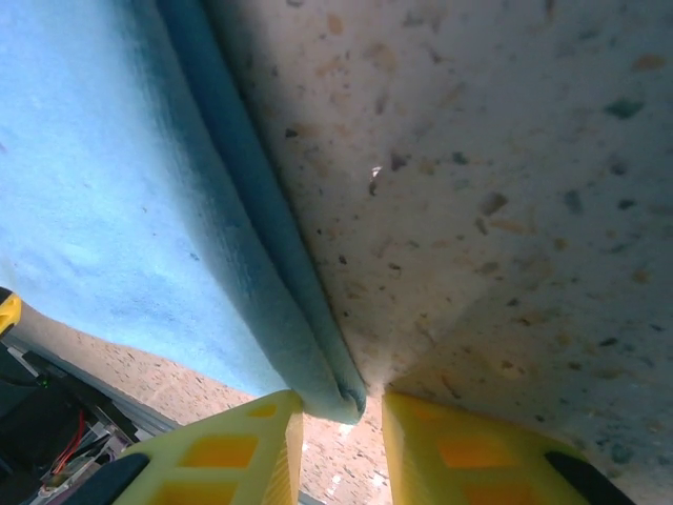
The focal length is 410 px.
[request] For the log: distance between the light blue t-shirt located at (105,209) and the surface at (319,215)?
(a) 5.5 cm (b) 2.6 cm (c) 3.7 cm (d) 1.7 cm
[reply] a
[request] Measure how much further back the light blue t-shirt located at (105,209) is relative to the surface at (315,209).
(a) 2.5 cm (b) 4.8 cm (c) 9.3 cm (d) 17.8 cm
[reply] a
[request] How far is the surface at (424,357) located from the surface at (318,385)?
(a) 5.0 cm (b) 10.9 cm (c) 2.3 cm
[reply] c
